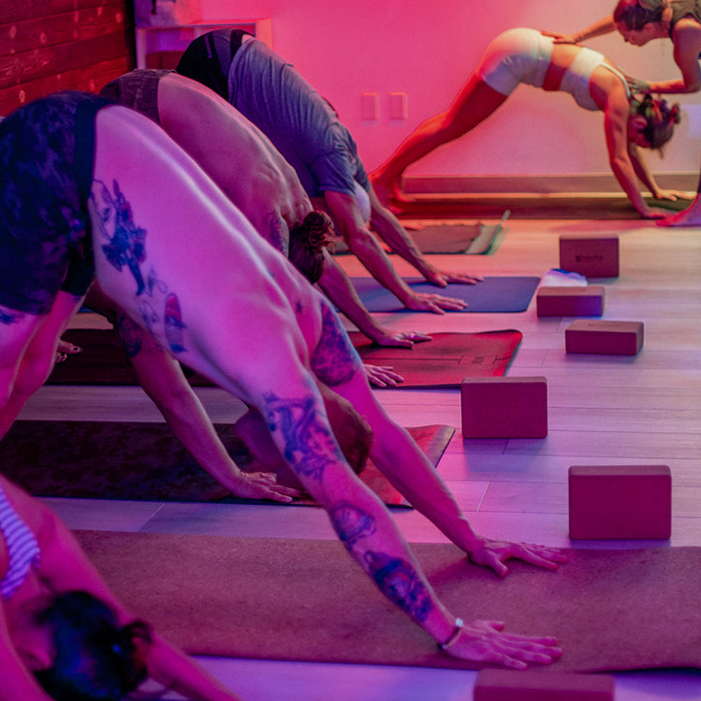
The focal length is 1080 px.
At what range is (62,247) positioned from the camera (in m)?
2.12

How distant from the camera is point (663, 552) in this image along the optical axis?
241cm

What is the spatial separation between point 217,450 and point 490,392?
0.84 metres

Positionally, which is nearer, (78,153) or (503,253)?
(78,153)

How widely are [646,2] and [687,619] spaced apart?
15.7 feet

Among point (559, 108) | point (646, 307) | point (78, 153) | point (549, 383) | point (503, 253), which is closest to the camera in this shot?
point (78, 153)

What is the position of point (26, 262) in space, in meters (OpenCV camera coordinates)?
(-0.64, -0.17, 2.13)

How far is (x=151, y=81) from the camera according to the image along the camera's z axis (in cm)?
299

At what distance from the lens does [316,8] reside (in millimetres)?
7694

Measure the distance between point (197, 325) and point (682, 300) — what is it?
3399 mm

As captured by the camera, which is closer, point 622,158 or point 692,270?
point 692,270

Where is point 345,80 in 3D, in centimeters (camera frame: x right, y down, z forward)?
(-4, -193, 774)

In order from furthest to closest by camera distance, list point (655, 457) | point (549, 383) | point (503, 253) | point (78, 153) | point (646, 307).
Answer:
point (503, 253) > point (646, 307) > point (549, 383) > point (655, 457) > point (78, 153)

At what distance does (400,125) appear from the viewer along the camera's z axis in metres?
7.72

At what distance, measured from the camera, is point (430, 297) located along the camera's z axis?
15.7ft

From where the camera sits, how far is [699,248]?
582 centimetres

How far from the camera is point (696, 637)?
2048mm

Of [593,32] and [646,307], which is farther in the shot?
[593,32]

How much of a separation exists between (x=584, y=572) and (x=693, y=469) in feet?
2.34

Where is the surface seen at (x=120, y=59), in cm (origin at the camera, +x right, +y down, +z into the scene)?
(-157, -198, 739)

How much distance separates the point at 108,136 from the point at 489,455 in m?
1.53

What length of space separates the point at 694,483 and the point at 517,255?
126 inches

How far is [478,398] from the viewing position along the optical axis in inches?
126
